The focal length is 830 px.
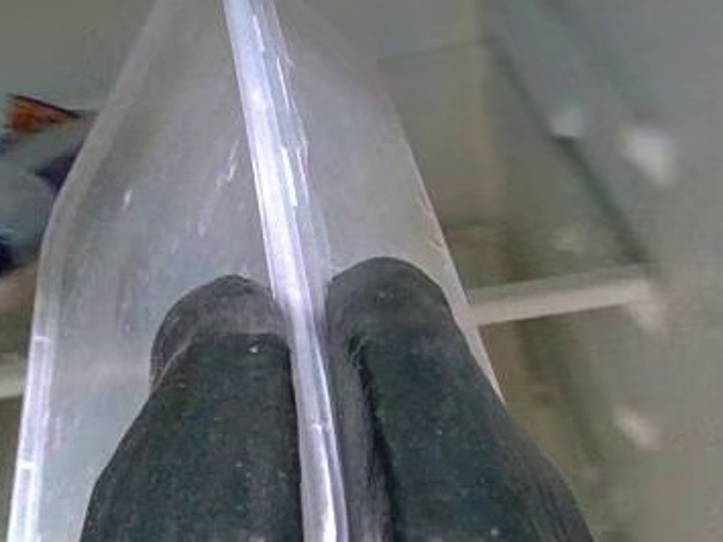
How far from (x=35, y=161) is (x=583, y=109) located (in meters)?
0.239

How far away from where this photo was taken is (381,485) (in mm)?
64

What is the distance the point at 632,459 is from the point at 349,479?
0.309 metres

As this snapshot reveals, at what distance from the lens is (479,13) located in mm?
457

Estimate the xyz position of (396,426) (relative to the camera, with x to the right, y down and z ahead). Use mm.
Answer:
(2, 12, 66)

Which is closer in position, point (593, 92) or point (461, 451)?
point (461, 451)

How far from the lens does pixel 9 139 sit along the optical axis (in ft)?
1.309

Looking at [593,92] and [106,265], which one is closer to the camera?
[106,265]

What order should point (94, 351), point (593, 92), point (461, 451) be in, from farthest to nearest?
point (593, 92) → point (94, 351) → point (461, 451)

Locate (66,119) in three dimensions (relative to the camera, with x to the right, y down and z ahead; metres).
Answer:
(-0.153, -0.078, 0.406)

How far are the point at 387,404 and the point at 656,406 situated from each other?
26.9cm

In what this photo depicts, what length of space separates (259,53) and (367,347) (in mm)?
56

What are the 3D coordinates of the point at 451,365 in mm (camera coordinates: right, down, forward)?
(7, 8, 73)

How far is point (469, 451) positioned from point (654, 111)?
228 mm

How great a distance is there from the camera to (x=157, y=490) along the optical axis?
60 millimetres

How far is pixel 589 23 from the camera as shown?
0.312 metres

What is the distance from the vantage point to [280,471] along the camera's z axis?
63 mm

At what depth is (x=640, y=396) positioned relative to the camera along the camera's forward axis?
32.8 centimetres

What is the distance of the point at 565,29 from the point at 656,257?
109mm

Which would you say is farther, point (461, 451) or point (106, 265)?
point (106, 265)

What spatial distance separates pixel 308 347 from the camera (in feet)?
0.263

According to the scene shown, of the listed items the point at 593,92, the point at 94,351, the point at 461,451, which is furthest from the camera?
the point at 593,92

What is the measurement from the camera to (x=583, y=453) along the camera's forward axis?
16.38 inches
